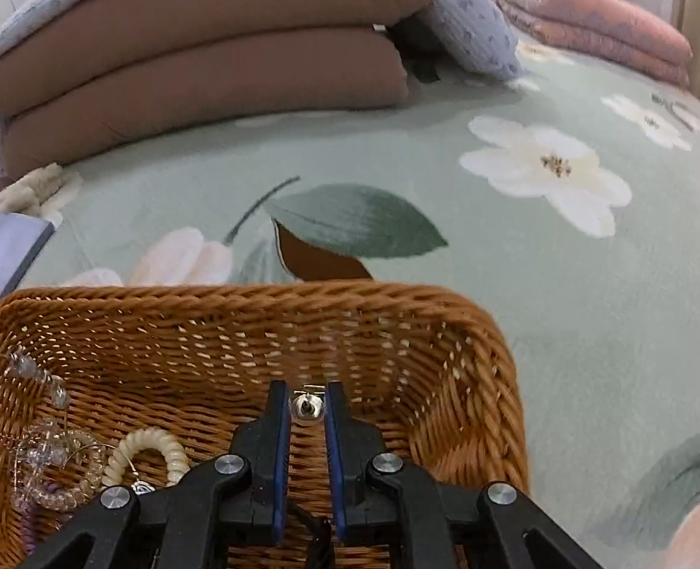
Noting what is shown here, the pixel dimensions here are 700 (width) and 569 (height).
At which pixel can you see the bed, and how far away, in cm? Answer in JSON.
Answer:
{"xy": [518, 270], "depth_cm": 23.4}

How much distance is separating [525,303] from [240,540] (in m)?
0.209

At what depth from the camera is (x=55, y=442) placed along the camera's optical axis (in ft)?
0.431

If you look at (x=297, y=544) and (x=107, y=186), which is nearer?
(x=297, y=544)

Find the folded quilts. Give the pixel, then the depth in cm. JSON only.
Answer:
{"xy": [211, 46], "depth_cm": 33.6}

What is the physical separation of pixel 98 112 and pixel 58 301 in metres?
0.334

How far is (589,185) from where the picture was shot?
30.0 centimetres

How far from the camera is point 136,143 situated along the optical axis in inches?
15.72

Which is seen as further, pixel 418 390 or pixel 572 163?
pixel 572 163

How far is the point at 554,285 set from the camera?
22.5 cm

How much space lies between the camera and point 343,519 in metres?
0.065

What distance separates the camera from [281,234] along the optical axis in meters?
0.265

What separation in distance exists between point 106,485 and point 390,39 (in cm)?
49.6

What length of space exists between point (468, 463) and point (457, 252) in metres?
0.159

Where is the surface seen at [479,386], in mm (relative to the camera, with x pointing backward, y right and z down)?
(-120, 45, 35)

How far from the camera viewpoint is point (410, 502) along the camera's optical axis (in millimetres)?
64

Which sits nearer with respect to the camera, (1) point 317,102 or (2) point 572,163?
(2) point 572,163

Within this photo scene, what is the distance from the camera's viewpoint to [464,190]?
29.1 centimetres

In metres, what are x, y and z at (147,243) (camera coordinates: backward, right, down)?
(-0.270, -0.164, -0.035)
